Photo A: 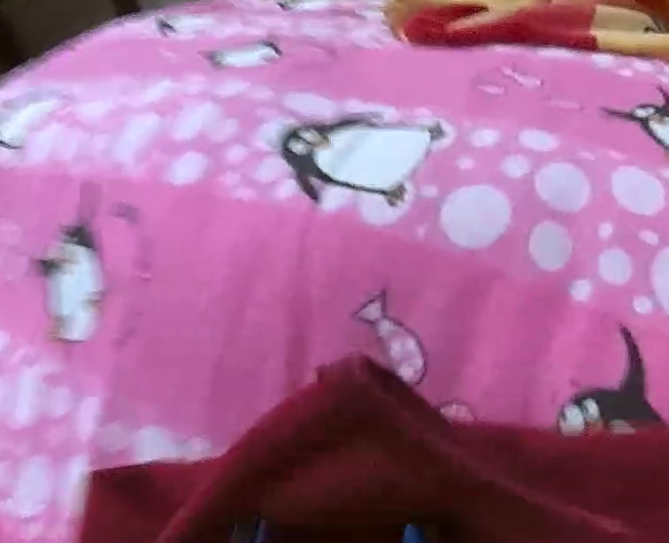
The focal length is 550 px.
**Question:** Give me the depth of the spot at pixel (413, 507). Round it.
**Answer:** Maybe 10 cm.

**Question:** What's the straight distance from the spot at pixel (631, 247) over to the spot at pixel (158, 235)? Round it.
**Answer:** Roughly 14 cm.

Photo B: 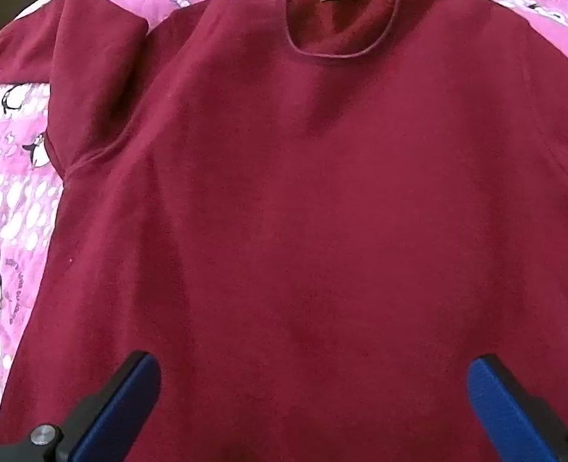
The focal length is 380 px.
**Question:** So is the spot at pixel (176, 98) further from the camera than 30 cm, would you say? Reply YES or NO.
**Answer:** NO

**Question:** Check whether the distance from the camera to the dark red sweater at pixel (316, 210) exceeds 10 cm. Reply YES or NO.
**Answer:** YES

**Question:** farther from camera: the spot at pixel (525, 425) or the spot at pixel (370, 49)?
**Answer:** the spot at pixel (370, 49)

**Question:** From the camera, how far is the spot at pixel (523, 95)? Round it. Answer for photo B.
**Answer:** Roughly 18 cm from the viewpoint.

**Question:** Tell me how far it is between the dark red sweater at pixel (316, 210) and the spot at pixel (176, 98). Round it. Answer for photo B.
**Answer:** My estimate is 12 cm.

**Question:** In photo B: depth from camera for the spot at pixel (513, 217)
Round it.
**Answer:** Close to 16 cm.

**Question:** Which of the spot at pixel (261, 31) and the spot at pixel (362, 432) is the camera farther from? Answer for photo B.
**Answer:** My answer is the spot at pixel (261, 31).

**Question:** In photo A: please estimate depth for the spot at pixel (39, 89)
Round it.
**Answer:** Close to 26 cm.

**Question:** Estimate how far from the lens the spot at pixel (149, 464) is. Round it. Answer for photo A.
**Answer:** The camera is 14 cm from the spot at pixel (149, 464).

